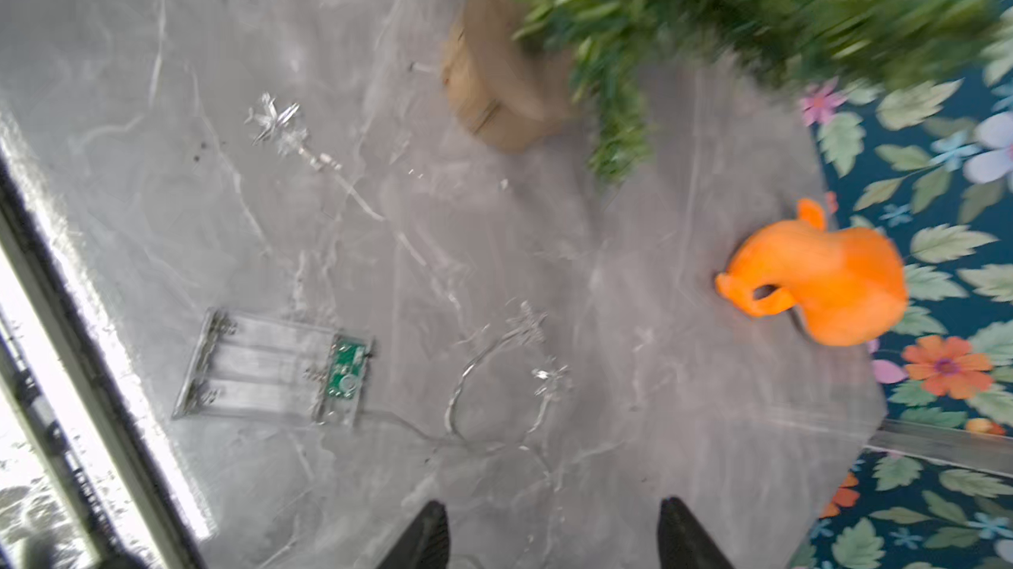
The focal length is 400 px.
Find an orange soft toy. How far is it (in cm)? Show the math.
Location: (835, 273)
Edges: (745, 241), (902, 315)
Apparent size = √((902 − 745)² + (315 − 241)²) = 174 px
Actual size ≈ 16.8 cm
Depth = focal length × actual size ÷ apparent size = 400 × 16.8 ÷ 174 = 38.6 cm
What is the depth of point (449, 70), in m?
0.269
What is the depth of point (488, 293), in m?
0.282
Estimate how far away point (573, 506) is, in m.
0.301
